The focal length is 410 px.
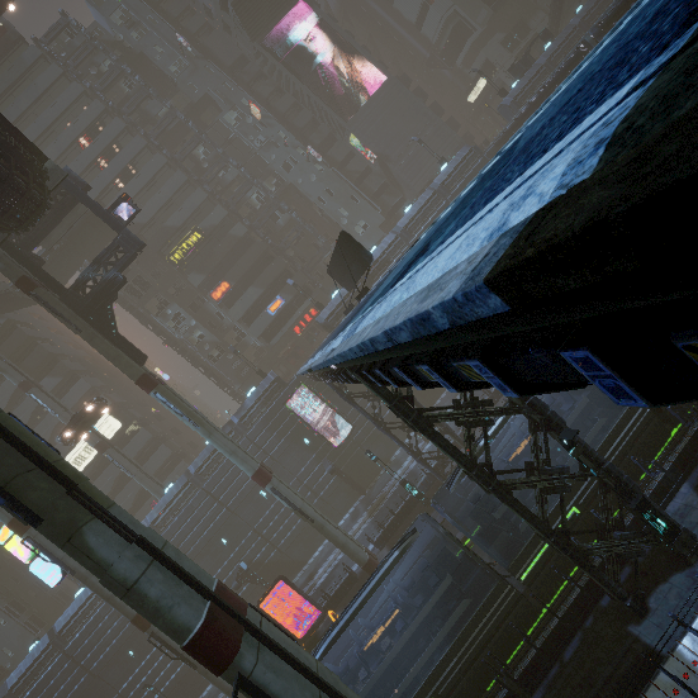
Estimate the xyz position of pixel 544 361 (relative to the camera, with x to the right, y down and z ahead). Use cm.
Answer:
(146, 10, 313)

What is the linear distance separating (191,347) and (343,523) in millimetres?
26092

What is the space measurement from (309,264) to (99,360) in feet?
110

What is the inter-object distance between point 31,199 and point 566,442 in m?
25.8

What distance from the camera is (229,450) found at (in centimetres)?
2417

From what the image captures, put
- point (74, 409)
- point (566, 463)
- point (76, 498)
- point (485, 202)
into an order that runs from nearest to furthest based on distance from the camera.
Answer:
point (485, 202)
point (76, 498)
point (566, 463)
point (74, 409)

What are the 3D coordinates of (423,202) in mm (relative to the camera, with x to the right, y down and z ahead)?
(7294, -14516, 41418)

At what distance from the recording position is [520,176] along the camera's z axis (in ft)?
7.60

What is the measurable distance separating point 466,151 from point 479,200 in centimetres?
4461

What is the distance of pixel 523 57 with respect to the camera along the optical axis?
46.7 meters

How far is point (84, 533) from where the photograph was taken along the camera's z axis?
345 inches

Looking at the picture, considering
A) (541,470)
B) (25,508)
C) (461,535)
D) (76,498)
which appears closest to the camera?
(25,508)

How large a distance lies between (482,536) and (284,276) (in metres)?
37.7

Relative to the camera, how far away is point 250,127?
51.6 m

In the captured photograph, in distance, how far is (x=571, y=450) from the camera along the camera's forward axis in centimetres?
1181

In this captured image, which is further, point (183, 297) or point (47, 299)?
point (183, 297)

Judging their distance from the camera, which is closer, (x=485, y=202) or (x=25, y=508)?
(x=485, y=202)

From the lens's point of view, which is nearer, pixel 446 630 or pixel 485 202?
pixel 485 202

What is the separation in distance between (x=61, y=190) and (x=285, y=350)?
27765 millimetres

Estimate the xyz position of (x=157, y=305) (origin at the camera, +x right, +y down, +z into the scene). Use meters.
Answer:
(-22.63, -5.00, 46.89)

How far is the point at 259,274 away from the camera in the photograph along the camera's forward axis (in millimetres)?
47725

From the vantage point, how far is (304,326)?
50.5 metres

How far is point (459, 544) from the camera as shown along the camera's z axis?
14386 millimetres
